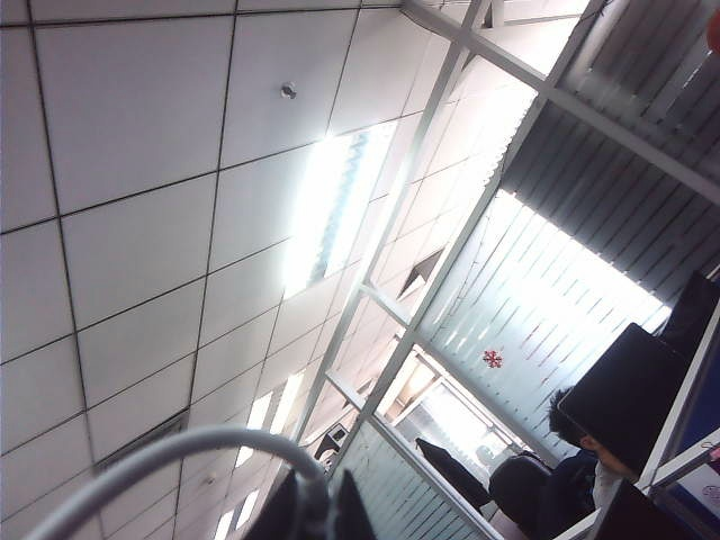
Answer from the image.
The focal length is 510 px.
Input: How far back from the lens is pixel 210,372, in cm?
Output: 279.2 cm.
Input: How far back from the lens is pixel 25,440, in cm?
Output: 200.0 cm.
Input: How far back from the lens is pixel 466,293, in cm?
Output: 235.6 cm.
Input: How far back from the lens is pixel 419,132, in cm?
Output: 221.7 cm.
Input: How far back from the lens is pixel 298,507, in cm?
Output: 8.5 cm.
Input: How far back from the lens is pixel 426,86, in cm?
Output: 248.9 cm.
